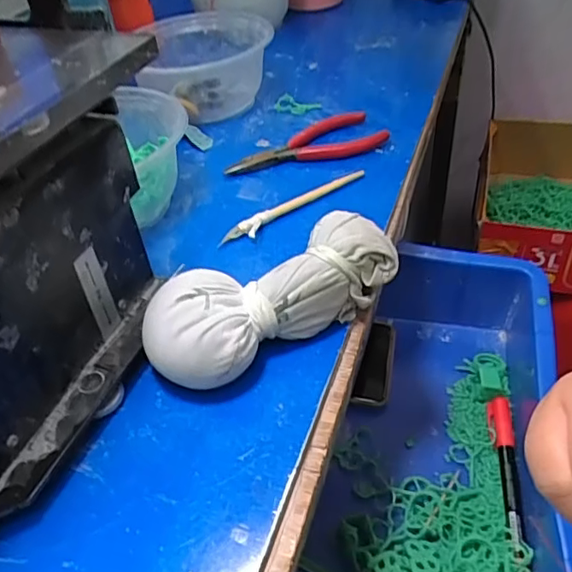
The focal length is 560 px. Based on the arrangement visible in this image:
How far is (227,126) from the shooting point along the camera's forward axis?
478 millimetres

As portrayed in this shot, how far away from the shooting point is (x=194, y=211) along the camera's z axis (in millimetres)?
394

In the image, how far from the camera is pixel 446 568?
338 mm

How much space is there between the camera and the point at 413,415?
42.0cm

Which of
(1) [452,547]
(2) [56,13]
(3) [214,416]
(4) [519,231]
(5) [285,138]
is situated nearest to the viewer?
(2) [56,13]

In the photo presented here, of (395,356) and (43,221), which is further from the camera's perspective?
(395,356)

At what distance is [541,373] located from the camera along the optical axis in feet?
1.25

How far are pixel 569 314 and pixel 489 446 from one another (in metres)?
0.36

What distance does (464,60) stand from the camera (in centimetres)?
80.4

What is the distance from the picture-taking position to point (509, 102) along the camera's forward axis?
0.96m

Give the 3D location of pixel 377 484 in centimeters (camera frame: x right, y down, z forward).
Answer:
(6.2, 13.5, 38.0)

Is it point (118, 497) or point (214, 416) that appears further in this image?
point (214, 416)

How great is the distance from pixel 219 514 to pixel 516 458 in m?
0.25

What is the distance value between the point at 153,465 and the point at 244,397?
52 millimetres

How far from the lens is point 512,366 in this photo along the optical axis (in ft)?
1.51

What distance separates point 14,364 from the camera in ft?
0.76

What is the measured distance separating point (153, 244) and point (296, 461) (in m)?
0.18

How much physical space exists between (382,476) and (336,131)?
263 millimetres

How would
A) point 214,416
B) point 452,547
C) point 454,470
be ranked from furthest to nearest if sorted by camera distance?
point 454,470
point 452,547
point 214,416

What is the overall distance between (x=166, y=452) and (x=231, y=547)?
5.5 centimetres

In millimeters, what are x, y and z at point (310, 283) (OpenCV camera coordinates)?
(12, -1, 275)

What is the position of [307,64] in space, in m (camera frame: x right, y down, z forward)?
(0.022, -0.222, 0.562)

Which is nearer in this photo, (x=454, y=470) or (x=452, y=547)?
(x=452, y=547)
